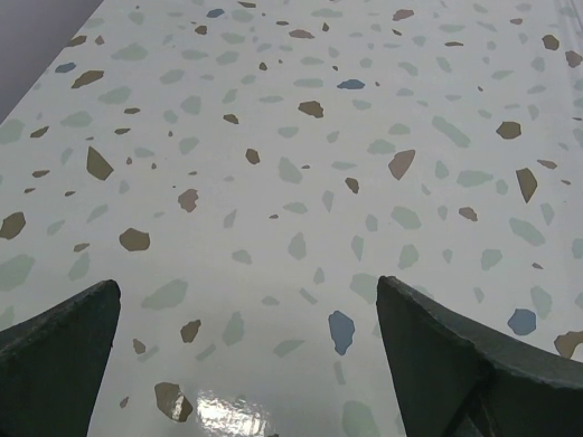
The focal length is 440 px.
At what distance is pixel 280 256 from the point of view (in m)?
0.237

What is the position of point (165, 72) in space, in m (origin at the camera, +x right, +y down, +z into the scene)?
(-0.096, -0.112, 0.327)

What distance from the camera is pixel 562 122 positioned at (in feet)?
0.968

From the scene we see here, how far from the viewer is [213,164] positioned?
27.4 cm

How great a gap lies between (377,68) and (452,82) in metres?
0.055

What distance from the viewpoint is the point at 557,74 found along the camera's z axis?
12.73 inches

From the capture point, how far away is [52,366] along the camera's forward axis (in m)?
0.099

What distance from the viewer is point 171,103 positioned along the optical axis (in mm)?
307

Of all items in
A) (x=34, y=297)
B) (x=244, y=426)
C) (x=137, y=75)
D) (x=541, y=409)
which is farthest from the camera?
(x=137, y=75)

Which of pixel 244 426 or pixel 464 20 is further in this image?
pixel 464 20

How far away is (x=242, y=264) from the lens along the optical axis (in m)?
0.234

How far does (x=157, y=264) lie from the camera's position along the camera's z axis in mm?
234

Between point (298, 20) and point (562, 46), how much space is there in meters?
0.208

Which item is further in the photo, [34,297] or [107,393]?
[34,297]

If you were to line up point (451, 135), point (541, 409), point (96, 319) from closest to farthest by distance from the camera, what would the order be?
point (541, 409) → point (96, 319) → point (451, 135)

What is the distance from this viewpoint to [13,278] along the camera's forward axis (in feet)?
0.748

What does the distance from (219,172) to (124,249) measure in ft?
0.241

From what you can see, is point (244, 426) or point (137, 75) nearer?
point (244, 426)

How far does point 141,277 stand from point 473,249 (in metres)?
0.179

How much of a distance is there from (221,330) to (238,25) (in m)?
0.263

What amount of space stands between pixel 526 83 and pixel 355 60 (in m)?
0.124

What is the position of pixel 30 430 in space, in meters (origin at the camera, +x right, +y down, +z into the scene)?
(-0.055, 0.045, 0.089)

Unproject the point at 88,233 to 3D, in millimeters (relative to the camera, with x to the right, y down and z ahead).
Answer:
(-116, 8, 245)
